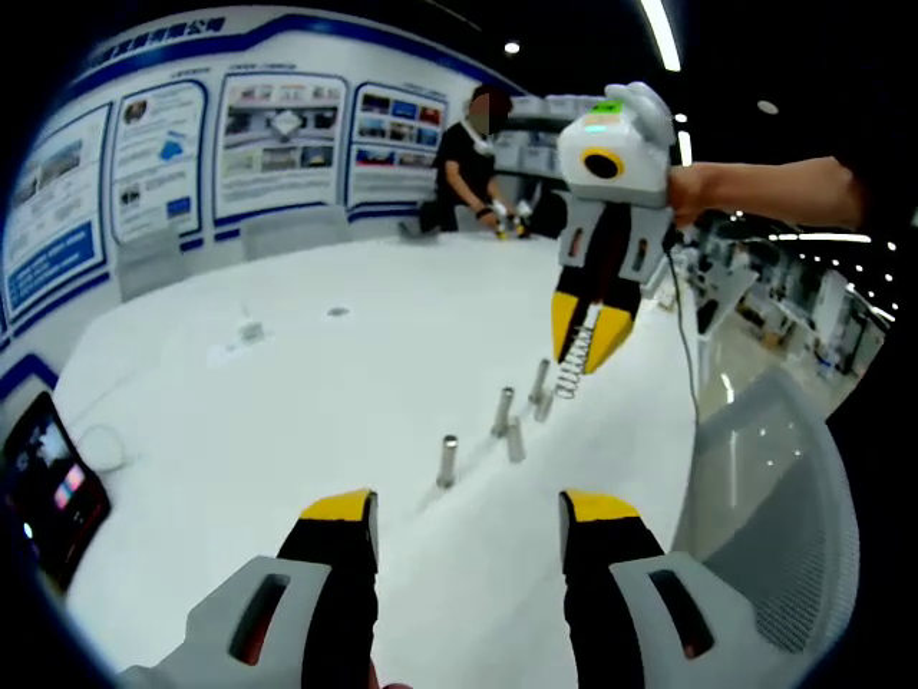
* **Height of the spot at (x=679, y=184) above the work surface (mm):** 276
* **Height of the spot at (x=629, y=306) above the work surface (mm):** 180
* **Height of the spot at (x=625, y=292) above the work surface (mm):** 187
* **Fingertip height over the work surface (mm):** 122
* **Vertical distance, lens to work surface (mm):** 230
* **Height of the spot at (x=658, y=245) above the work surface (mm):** 222
